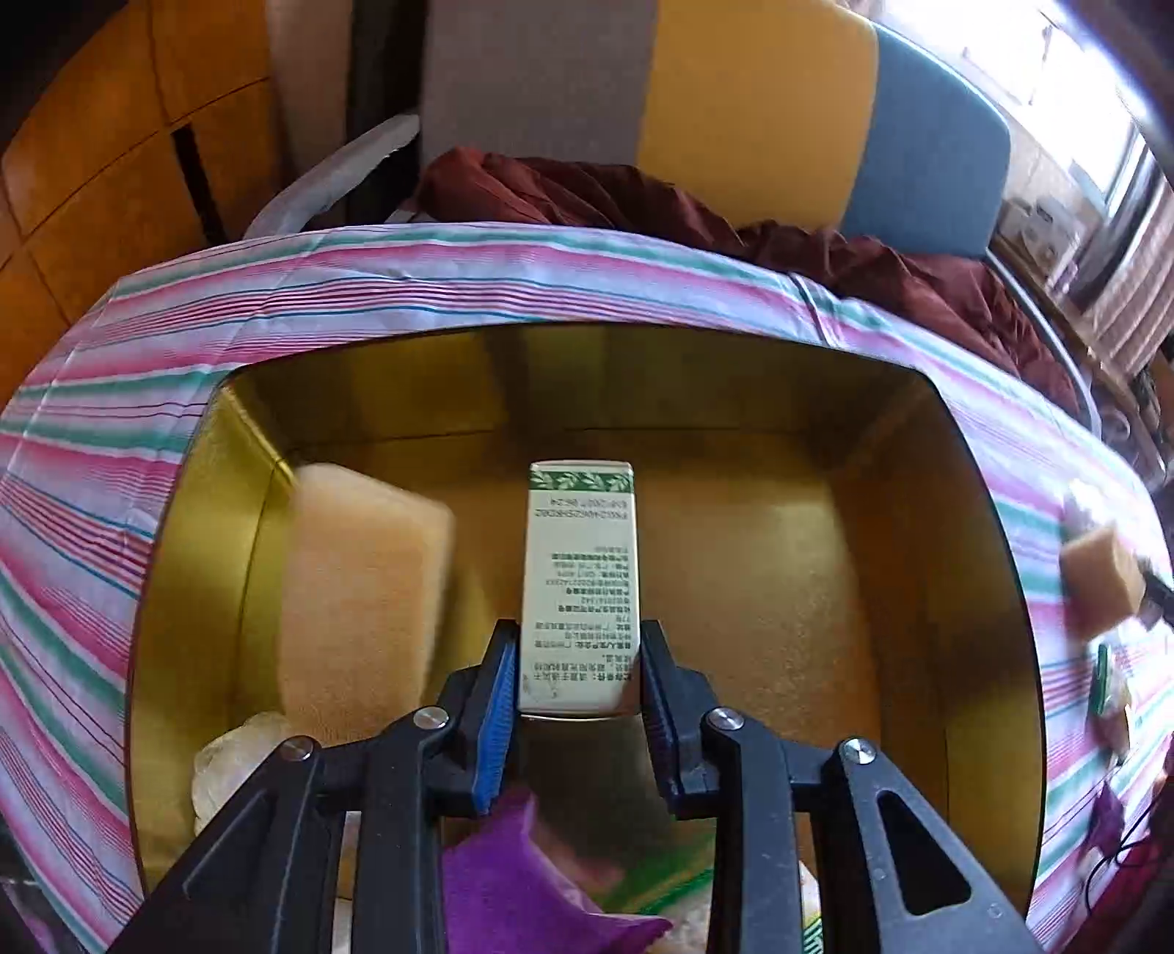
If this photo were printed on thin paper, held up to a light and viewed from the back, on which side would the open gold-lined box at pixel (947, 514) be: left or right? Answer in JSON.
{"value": "left"}
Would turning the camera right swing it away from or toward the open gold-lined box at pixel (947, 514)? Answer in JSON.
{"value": "toward"}
